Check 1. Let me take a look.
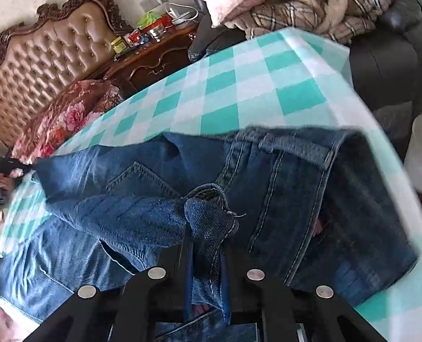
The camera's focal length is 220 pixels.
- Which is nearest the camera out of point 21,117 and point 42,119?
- Point 42,119.
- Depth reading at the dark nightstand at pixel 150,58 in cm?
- ~96.6 centimetres.
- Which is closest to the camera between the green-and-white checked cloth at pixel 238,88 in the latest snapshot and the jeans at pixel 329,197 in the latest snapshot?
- The jeans.
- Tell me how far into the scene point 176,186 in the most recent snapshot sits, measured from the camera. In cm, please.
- ~21.5 centimetres.
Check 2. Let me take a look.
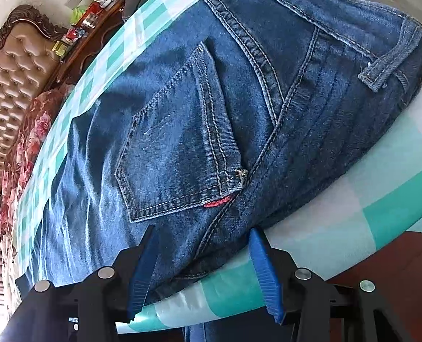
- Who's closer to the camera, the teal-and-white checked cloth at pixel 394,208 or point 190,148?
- The teal-and-white checked cloth at pixel 394,208.
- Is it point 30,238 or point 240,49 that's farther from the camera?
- Point 30,238.
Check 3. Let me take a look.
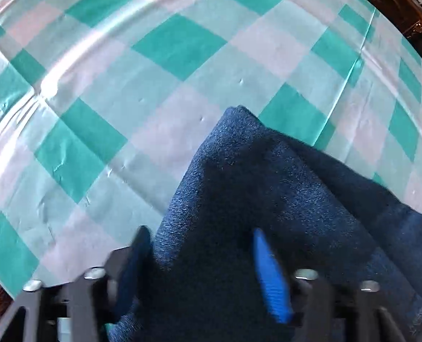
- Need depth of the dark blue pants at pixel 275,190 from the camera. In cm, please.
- ~12.2 centimetres.
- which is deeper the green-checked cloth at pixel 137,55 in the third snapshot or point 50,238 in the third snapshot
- The green-checked cloth at pixel 137,55 in the third snapshot.
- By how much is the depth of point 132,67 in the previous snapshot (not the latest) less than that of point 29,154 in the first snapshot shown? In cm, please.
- 88.3 centimetres.
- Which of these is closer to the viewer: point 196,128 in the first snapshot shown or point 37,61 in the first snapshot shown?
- Point 196,128 in the first snapshot shown.
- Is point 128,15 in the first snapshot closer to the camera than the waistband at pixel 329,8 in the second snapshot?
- No.
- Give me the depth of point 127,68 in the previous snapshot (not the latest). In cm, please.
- ~23.2 centimetres.
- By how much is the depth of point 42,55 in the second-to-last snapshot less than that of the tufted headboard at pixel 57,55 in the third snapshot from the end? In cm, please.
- 17.1 centimetres.
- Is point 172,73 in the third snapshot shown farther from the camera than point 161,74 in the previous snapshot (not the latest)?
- No.
